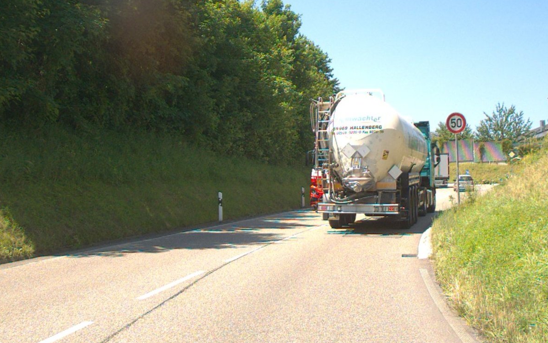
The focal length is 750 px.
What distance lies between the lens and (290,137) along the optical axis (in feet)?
157

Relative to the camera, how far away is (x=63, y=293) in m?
9.98

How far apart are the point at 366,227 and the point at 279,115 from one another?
2273 cm

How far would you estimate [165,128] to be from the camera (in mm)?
32684

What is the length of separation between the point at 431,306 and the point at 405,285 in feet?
5.66

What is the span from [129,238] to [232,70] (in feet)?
66.4

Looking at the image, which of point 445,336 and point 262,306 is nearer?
point 445,336

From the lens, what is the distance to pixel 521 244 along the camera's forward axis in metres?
9.00

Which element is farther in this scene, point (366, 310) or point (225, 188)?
point (225, 188)

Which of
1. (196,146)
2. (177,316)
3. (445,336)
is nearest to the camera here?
(445,336)

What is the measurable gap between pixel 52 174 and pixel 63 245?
12.0 ft

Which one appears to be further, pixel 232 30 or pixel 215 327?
pixel 232 30

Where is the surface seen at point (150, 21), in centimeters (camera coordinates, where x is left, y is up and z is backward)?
(416, 483, -2512)

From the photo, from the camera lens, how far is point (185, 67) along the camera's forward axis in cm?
3512

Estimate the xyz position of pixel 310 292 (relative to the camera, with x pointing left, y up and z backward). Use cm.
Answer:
(-49, -156, -1007)

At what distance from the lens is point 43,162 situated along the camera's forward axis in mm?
20118

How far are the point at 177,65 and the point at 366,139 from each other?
16279 mm

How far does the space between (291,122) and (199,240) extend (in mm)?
27556

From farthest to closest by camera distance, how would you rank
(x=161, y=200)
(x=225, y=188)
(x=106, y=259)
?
(x=225, y=188), (x=161, y=200), (x=106, y=259)

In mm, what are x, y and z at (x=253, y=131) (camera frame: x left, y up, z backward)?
(1183, 2127, -41939)

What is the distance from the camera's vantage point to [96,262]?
45.1 feet

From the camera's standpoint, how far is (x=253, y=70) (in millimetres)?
40021

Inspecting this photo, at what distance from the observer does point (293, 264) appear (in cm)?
1344
